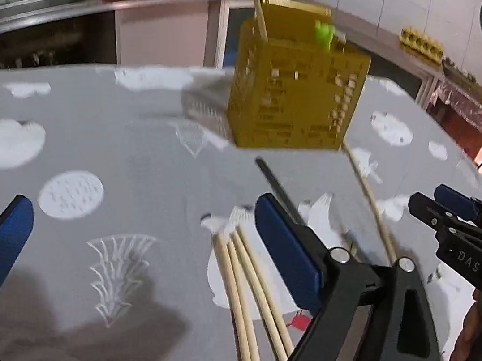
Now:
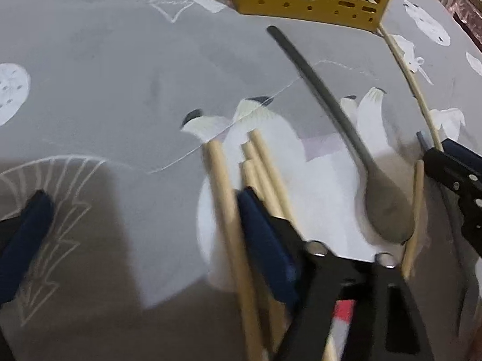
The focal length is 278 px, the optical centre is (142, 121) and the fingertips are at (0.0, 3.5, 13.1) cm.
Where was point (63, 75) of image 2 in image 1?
[126, 187]
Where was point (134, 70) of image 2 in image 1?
[171, 188]
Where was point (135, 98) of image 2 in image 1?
[173, 205]
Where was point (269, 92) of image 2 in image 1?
[252, 203]
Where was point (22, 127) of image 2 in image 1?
[100, 216]
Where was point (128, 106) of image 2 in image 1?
[168, 210]
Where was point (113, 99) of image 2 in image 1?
[159, 205]
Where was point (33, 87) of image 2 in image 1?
[106, 191]
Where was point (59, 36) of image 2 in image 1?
[119, 158]
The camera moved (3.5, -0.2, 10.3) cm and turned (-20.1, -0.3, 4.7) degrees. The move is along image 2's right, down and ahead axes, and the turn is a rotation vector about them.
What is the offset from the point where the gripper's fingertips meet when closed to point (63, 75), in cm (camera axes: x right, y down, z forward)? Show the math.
Match in image 1: (126, 187)
Lens distortion: small
Corrected for the turn = (126, 187) rotated by (20.1, 0.3, -4.7) degrees = (129, 89)
Parallax in x = 129 - 63 = 66 px
Pixels from centre = 129 - 142 = -13 px
Depth = (focal length × move right - pixels from centre × move ahead) / parallax = (278 × 3.5 - (-13) × 10.3) / 66 = (973 - (-133.9)) / 66 = 1106.9 / 66 = 16.8 cm
Right of the camera ≈ -4.9 cm
Down from the camera ≈ -2.9 cm
From the fingertips = (right, down, depth) - fingertips = (-4.9, -2.9, 16.8) - (0.0, 3.5, 13.1) = (-4.9, -6.4, 3.7) cm
Between the fingers? no
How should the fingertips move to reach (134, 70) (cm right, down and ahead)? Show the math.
Match in image 1: (171, 188)
Lens distortion: too large to triangulate
Estimated depth ≈ 15.9 cm
Right of the camera = (x - centre x) × depth / focal length = (134 - 142) × 15.9 / 278 = -0.5 cm
Down from the camera = (y - centre y) × depth / focal length = (70 - 121) × 15.9 / 278 = -2.9 cm
From the fingertips = (right, down, depth) - fingertips = (-0.5, -2.9, 15.9) - (0.0, 3.5, 13.1) = (-0.5, -6.4, 2.8) cm
Between the fingers? no
